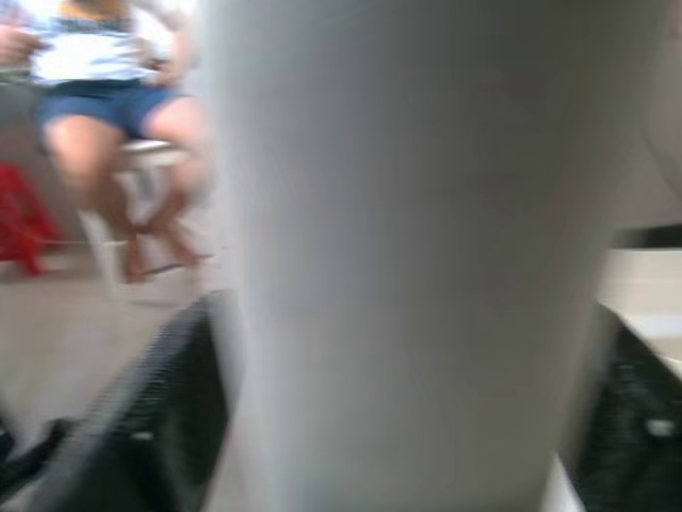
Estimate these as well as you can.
Prompt: What's the distance between the leg at (416,257) and the spot at pixel (624,489) (cm)? Roughly is fine. Just the number.
Response: 5

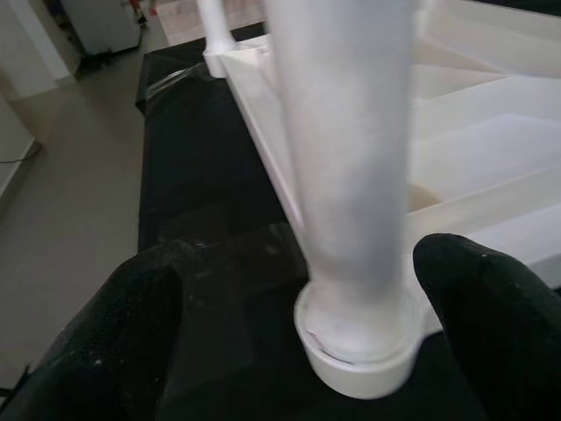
Prompt: What's the distance between the white table leg at (350,176) and the spot at pixel (193,195) (cm)? Roughly is fine. Just the number.
Response: 24

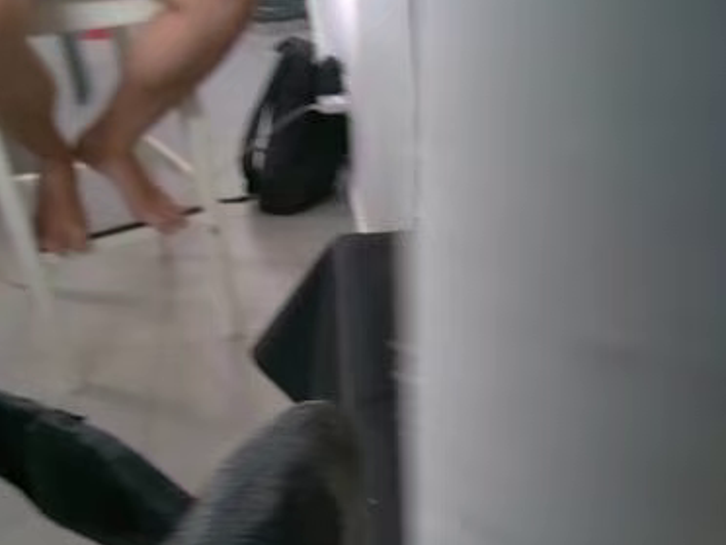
Prompt: What's the distance between the spot at pixel (196,528) and the spot at pixel (596,47) (cm)? Roughly is fine. Just the number.
Response: 6

